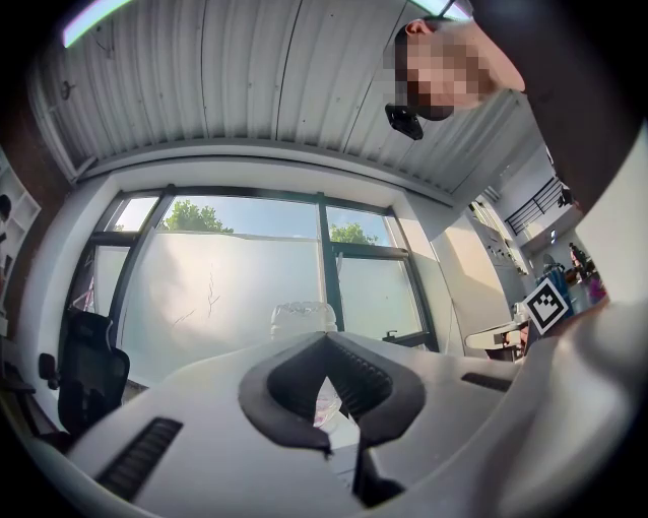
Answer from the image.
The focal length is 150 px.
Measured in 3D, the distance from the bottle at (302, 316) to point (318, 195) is 1.4 meters.
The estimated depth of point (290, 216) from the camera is 1.4 meters.
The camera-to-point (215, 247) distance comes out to 1.1 meters.
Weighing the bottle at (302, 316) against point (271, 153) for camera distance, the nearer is the bottle at (302, 316).
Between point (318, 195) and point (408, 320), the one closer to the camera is point (408, 320).
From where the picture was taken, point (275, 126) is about 1.2 meters away.
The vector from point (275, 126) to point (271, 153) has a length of 0.3 meters.
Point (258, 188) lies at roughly 1.5 meters from the camera.
